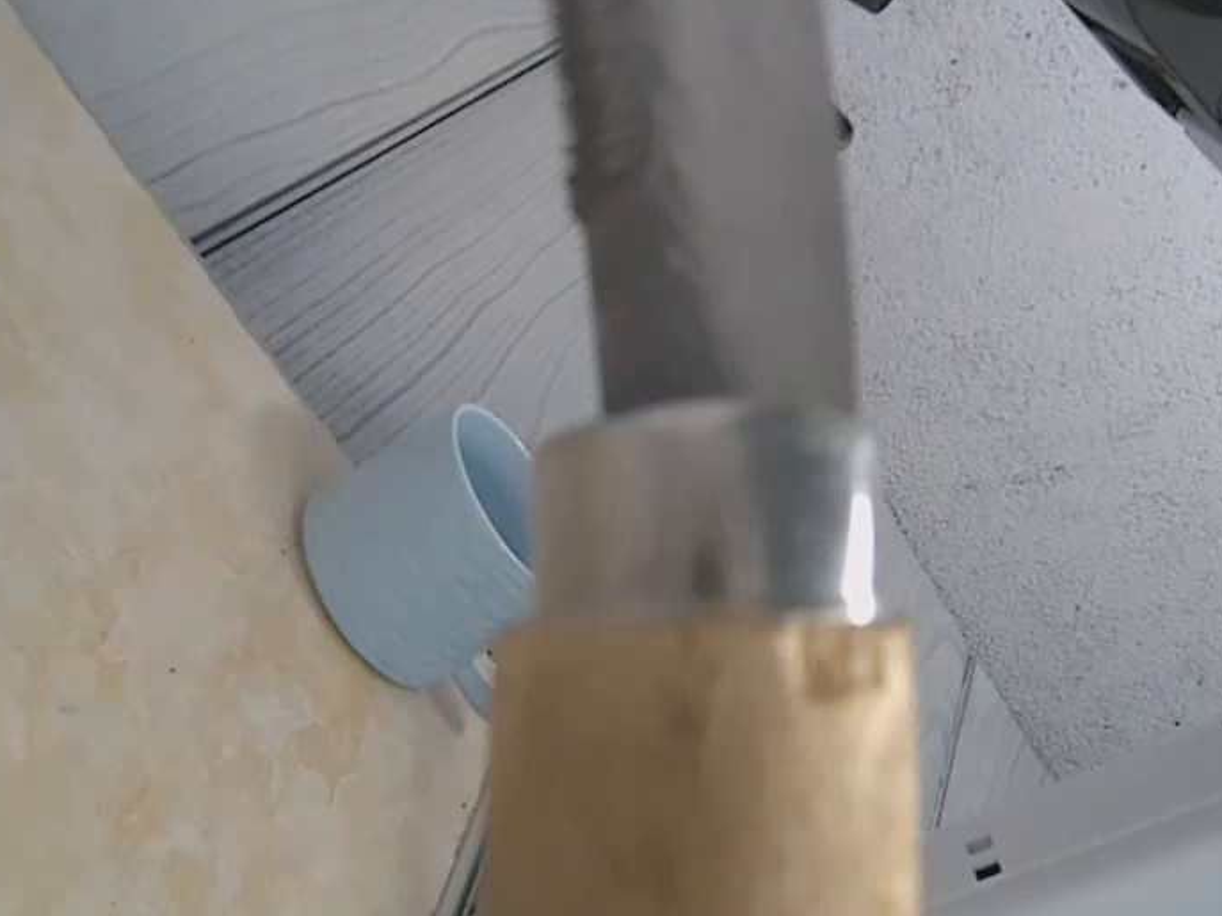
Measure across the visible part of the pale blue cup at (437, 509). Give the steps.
Physical size ≈ 11.7 cm
Edges: (371, 664), (481, 408)
Size in pixels = √((481 − 371)² + (664 − 408)²) = 279 px
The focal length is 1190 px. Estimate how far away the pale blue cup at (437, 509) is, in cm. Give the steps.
Depth = focal length × physical size ÷ size in pixels = 1190 × 11.7 ÷ 279 = 49.9 cm
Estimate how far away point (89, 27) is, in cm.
57.8
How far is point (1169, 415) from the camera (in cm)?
61.9
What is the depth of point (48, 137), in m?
0.501
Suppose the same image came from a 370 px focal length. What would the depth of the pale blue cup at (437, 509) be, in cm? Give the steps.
Depth = focal length × physical size ÷ size in pixels = 370 × 11.7 ÷ 279 = 15.5 cm
